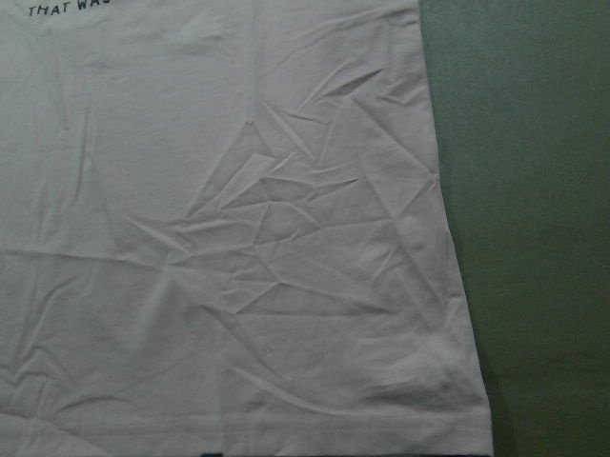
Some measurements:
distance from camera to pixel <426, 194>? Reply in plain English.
Close to 25.4 centimeters.
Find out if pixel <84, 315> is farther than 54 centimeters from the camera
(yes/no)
No
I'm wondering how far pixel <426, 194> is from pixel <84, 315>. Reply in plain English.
About 22.4 centimeters, straight-line.
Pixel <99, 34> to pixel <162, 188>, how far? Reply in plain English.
Approximately 13.9 centimeters.
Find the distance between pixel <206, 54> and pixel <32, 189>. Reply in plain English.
Best guess: 15.4 centimeters.
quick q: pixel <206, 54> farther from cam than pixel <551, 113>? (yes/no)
Yes
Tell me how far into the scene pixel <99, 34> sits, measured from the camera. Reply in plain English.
Maybe 32.8 centimeters.
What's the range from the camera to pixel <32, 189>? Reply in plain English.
The camera is 30.9 centimeters from pixel <32, 189>.
